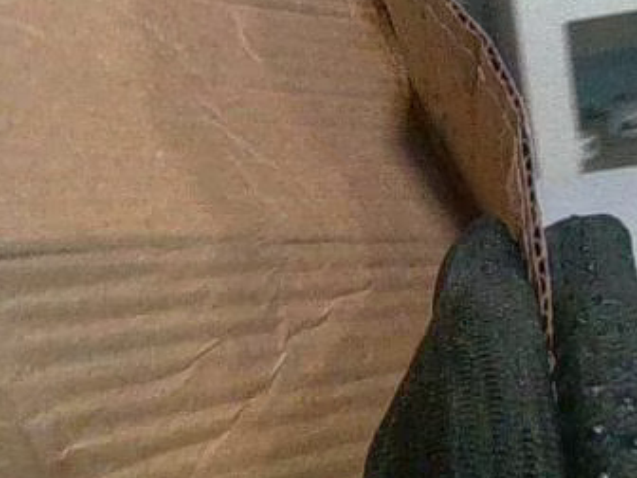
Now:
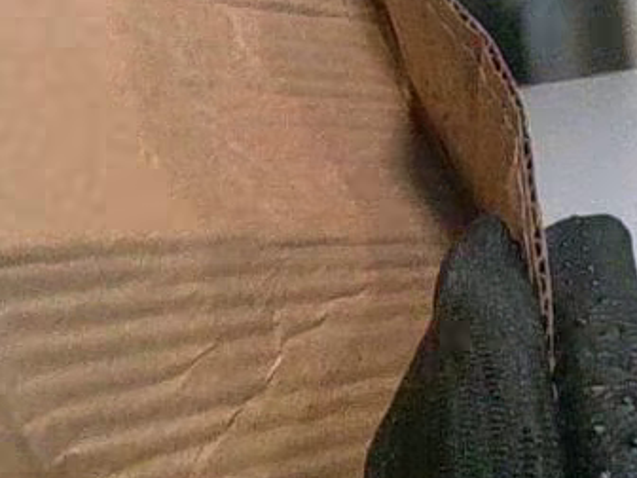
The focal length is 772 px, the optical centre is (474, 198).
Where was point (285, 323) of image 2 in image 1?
moved
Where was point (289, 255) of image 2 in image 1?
moved
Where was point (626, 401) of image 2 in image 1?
on the gripper
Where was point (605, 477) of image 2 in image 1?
on the gripper
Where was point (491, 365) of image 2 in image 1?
on the gripper
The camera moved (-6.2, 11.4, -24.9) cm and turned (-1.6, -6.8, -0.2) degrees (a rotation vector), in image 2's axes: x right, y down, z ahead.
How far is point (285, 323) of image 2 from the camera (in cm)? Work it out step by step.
In image 1: it moved, so can't triangulate
Depth by eye ≈ 11.5 cm
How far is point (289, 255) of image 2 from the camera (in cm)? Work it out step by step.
In image 1: it moved, so can't triangulate
Depth by eye ≈ 12.1 cm
